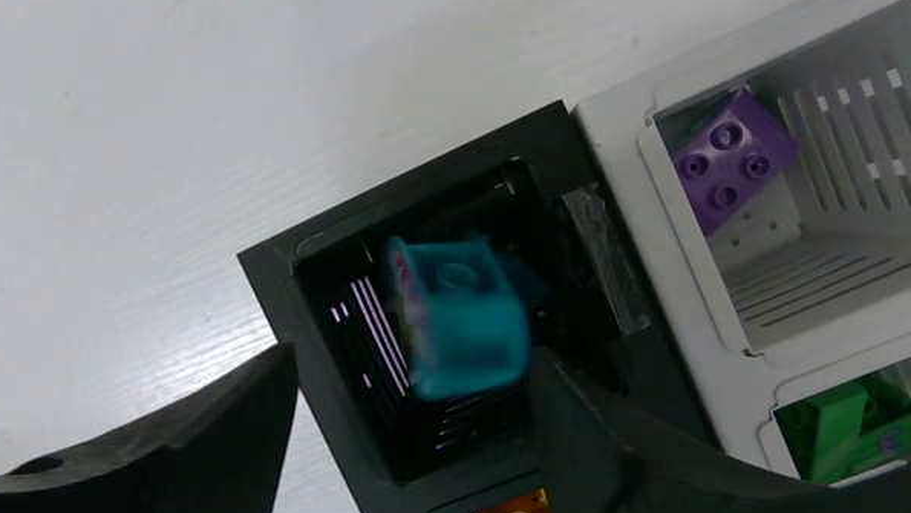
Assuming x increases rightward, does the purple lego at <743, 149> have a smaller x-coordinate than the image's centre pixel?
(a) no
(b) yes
a

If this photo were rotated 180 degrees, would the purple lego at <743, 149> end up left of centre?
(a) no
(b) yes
b

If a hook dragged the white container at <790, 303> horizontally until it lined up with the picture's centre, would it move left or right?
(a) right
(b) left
b

